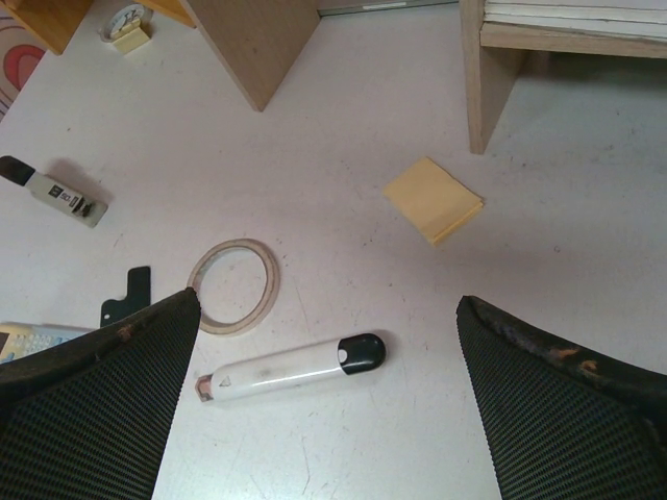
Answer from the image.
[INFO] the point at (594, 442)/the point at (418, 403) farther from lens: the point at (418, 403)
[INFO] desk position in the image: (344, 116)
